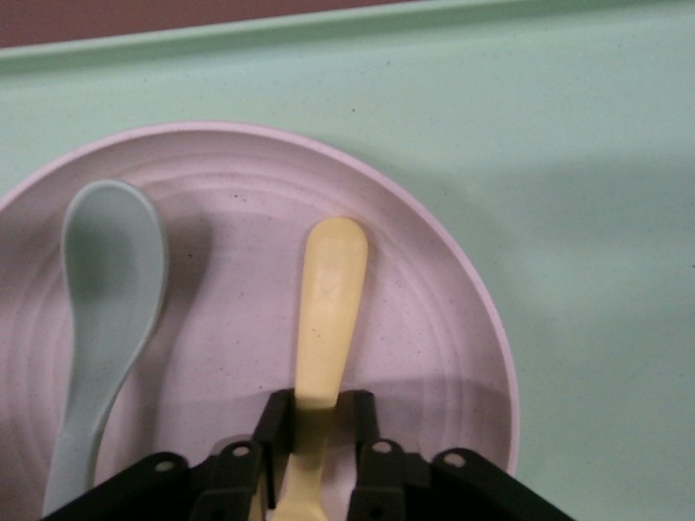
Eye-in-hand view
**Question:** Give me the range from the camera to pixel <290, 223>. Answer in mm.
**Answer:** Estimated at 153 mm.

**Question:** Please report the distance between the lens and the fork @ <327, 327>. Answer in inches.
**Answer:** Roughly 6 in from the viewpoint.

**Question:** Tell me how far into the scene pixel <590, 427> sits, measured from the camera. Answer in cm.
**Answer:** Close to 16 cm.

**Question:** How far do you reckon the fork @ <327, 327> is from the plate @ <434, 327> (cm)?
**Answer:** Straight line: 4 cm.

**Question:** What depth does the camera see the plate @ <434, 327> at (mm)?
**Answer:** That's 154 mm.

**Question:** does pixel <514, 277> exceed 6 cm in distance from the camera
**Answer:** Yep.

